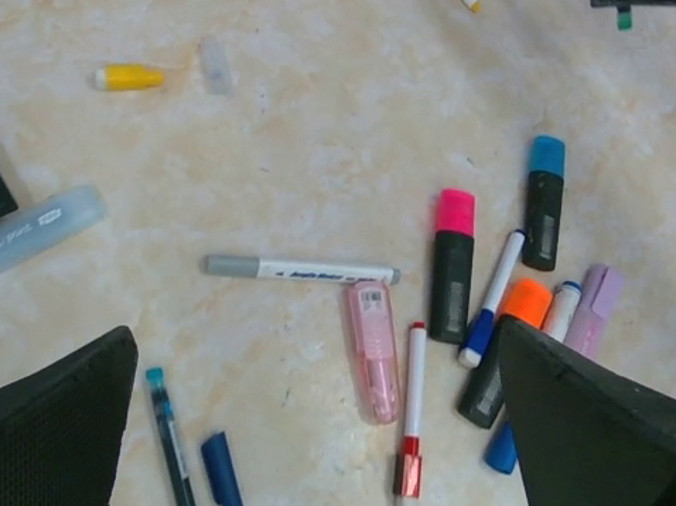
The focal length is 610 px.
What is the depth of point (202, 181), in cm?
38.4
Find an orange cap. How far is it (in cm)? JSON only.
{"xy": [529, 297], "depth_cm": 40.8}
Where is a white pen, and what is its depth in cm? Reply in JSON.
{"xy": [234, 266], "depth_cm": 36.3}
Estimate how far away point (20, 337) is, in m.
0.32
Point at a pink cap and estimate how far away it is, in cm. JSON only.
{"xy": [454, 208], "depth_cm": 41.4}
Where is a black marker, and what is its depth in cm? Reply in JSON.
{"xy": [546, 166], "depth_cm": 45.2}
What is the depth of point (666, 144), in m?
0.52
